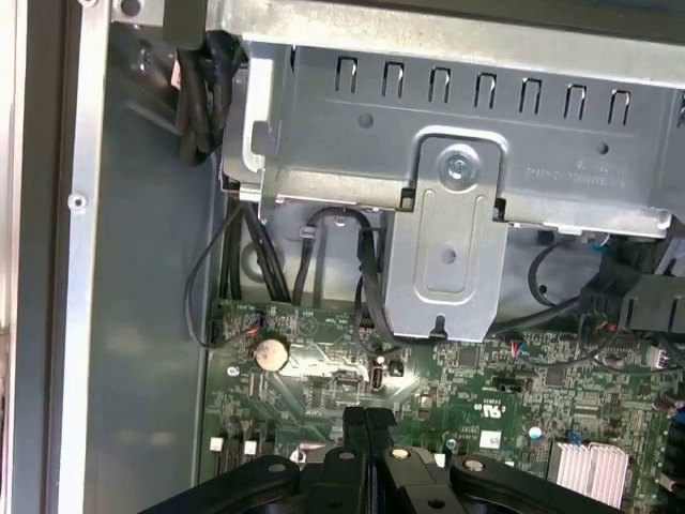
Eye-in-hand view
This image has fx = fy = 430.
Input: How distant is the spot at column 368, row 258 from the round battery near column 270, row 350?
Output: Around 10.3 centimetres.
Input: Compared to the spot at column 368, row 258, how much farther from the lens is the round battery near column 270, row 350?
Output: Around 6.6 centimetres.
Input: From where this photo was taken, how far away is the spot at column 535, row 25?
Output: Around 10.6 centimetres.
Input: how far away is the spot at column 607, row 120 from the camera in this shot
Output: Around 17.6 centimetres.
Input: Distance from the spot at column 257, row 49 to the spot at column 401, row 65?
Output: Around 8.0 centimetres.
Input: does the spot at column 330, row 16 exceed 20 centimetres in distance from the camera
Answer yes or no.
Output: No.
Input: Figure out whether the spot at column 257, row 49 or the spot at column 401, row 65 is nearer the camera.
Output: The spot at column 257, row 49.
